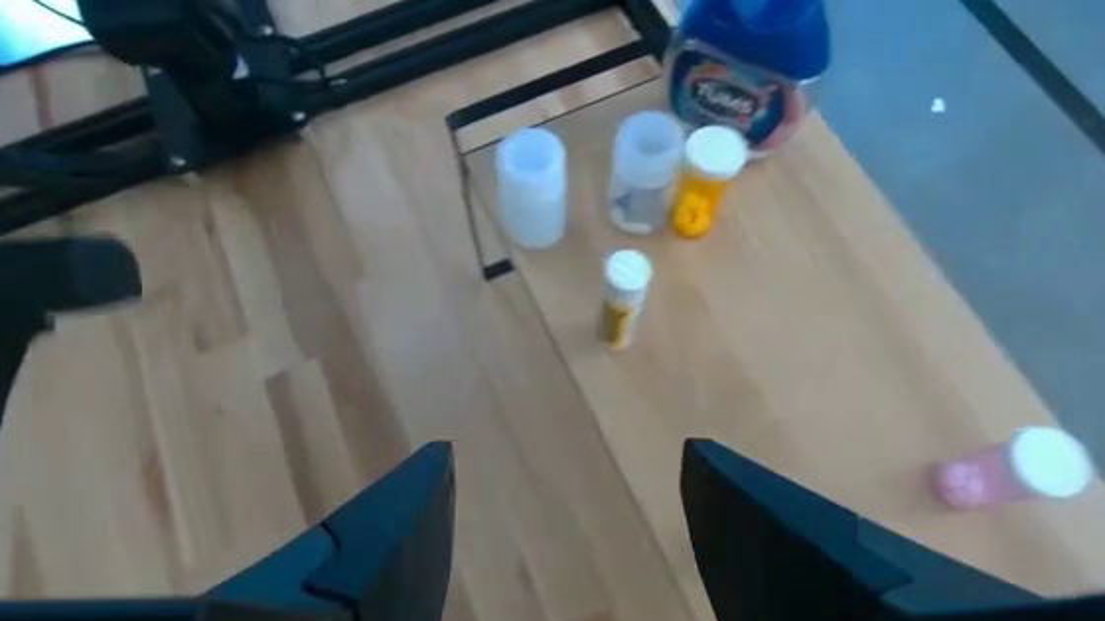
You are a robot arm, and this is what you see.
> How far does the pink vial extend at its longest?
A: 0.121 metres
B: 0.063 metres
B
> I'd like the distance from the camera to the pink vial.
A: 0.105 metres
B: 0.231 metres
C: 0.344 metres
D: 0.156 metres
B
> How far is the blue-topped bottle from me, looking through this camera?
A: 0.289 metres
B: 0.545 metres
A
